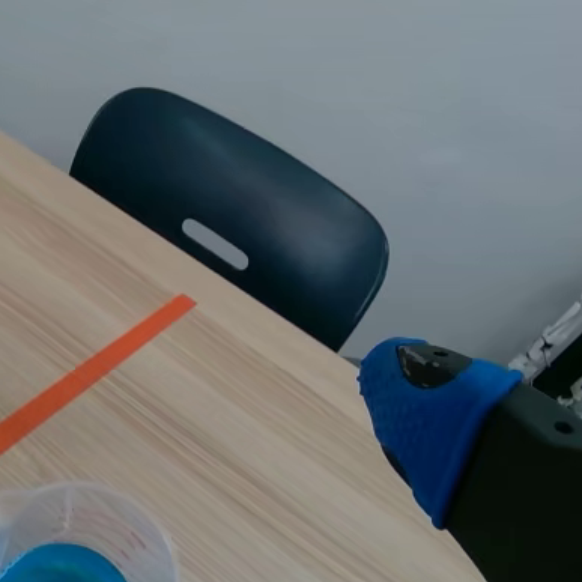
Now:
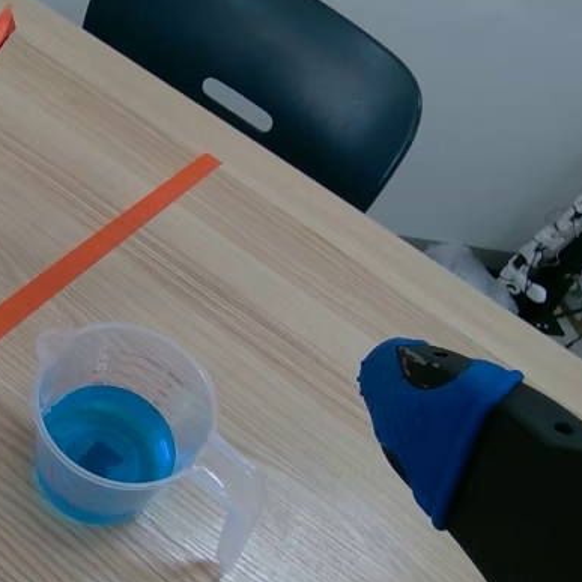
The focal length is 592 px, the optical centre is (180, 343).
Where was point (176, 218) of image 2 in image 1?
[150, 359]
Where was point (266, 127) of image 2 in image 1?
[243, 265]
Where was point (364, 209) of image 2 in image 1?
[337, 349]
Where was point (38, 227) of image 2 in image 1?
[9, 368]
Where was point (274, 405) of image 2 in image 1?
[246, 560]
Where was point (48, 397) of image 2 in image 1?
[0, 562]
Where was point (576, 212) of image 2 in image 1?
[546, 343]
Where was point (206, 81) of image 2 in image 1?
[185, 222]
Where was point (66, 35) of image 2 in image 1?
[53, 181]
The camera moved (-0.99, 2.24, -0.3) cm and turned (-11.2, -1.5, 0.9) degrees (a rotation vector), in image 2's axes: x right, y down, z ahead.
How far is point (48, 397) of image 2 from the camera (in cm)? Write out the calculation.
Same point in image 1: (0, 562)
Lens distortion: small
Without the rotation = (0, 562) rotated by (11.2, 1.5, -0.9) degrees = (28, 439)
Disparity in y = 439 - 397 = 42 px
Pixels from centre = 439 - 343 = 96 px
Depth = (focal length × move down - pixels from centre × move ahead) / disparity = (592 × 2.24 - 96 × (-0.3)) / 42 = (1326.08 - (-28.8)) / 42 = 1354.88 / 42 = 32.3 cm
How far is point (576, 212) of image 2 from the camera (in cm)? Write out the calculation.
Same point in image 1: (546, 343)
Lens distortion: too large to triangulate
Depth ≈ 158.2 cm
